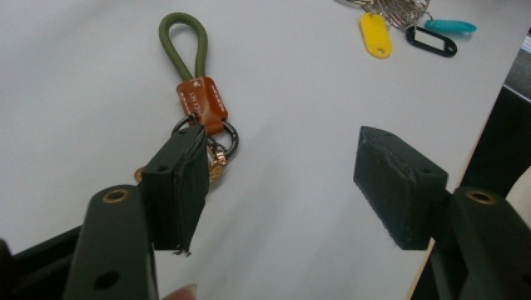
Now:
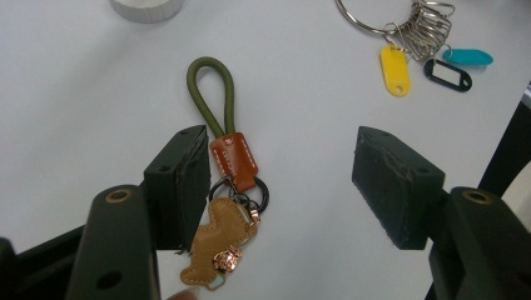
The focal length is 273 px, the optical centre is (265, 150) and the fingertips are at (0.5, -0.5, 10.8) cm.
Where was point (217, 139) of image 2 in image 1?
[185, 82]
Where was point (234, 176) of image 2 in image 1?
[201, 118]
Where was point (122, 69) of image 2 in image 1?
[95, 23]
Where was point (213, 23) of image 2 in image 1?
out of view
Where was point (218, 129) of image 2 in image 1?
[188, 75]
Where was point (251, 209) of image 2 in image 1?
[217, 151]
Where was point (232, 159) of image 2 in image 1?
[200, 101]
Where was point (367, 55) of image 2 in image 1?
[346, 21]
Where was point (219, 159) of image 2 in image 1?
[186, 101]
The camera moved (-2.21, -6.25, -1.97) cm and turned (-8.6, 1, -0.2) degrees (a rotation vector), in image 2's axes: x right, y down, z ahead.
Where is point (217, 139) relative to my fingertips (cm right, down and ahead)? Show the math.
In image 1: (185, 82)
Lens distortion: small
Without the rotation = (185, 82) rotated by (8.6, -1, 0.2) degrees = (176, 36)
Parallax in y = 36 - 139 = -103 px
Pixels from centre = 36 - 150 = -114 px
Depth = (focal length * move down - pixels from centre * move ahead) / parallax = (273 * (-6.25) - (-114) * (-1.97)) / (-103) = (-1706.25 - 224.58) / (-103) = -1930.83 / (-103) = 18.7 cm
Right of the camera = (x - centre x) * depth / focal length = (217 - 265) * 18.7 / 273 = -3.3 cm
Down from the camera = (y - centre y) * depth / focal length = (139 - 150) * 18.7 / 273 = -0.8 cm
Offset = (right, down, depth) - fingertips = (-3.3, -0.8, 18.7) - (0.5, -0.5, 10.8) = (-3.8, -0.3, 7.9) cm
Between the fingers? no
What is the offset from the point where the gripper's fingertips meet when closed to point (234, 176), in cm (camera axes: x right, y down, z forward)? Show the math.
In image 1: (201, 118)
Lens distortion: small
Without the rotation = (201, 118) rotated by (8.6, -1, 0.2) degrees = (194, 75)
Parallax in y = 75 - 176 = -101 px
Pixels from centre = 75 - 150 = -75 px
Depth = (focal length * move down - pixels from centre * move ahead) / parallax = (273 * (-6.25) - (-75) * (-1.97)) / (-101) = (-1706.25 - 147.75) / (-101) = -1854 / (-101) = 18.4 cm
Right of the camera = (x - centre x) * depth / focal length = (234 - 265) * 18.4 / 273 = -2.1 cm
Down from the camera = (y - centre y) * depth / focal length = (176 - 150) * 18.4 / 273 = 1.8 cm
Offset = (right, down, depth) - fingertips = (-2.1, 1.8, 18.4) - (0.5, -0.5, 10.8) = (-2.6, 2.3, 7.6) cm
Between the fingers? no
